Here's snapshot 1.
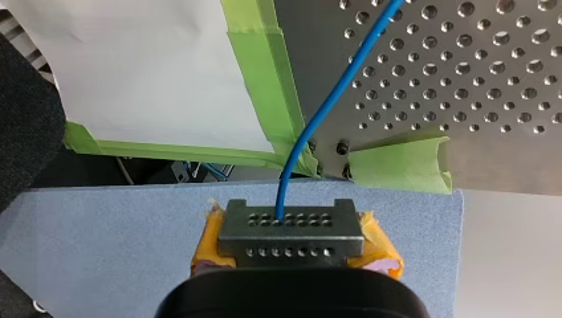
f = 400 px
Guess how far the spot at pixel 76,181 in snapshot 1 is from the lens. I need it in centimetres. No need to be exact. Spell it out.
Seventy-three centimetres
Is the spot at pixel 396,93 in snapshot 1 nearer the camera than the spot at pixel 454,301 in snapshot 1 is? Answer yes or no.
Yes
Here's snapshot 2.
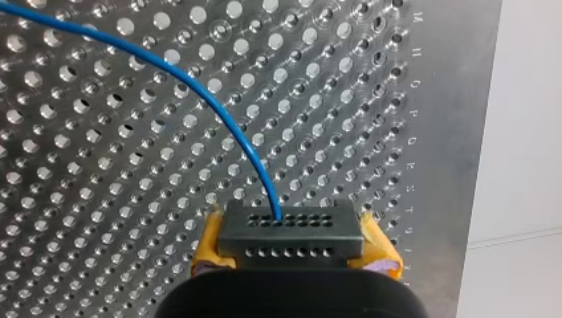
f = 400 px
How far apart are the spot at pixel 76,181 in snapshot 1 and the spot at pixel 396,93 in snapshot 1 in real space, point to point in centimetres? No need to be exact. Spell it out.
Sixty-four centimetres
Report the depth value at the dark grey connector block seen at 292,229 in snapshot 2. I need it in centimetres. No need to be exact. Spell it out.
Eleven centimetres
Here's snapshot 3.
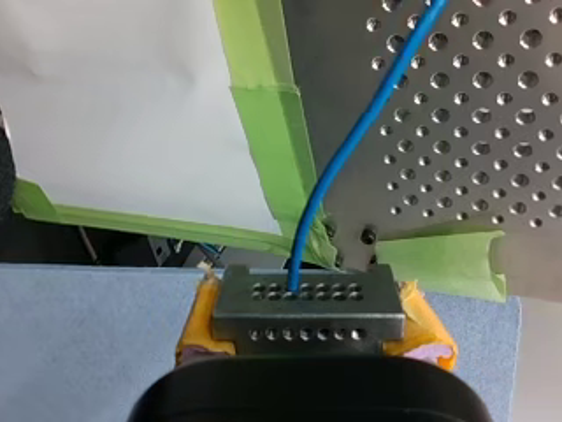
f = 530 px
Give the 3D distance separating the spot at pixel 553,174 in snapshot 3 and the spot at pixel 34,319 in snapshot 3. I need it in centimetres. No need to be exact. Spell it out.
Forty-six centimetres
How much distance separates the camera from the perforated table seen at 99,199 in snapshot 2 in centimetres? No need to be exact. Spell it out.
Twenty-seven centimetres
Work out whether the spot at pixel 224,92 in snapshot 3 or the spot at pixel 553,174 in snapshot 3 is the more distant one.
The spot at pixel 224,92 in snapshot 3
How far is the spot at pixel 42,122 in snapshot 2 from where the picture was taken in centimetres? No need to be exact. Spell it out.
Twenty-four centimetres
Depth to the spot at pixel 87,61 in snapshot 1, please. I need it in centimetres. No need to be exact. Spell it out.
Thirty-nine centimetres
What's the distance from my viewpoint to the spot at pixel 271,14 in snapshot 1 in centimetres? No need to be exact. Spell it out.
Twenty-eight centimetres
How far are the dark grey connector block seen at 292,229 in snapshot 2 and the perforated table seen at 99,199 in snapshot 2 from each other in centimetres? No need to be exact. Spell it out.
Twenty centimetres
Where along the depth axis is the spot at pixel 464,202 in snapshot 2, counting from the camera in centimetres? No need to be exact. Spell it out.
Thirty centimetres
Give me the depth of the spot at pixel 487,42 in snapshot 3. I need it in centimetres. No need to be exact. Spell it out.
Twenty-four centimetres
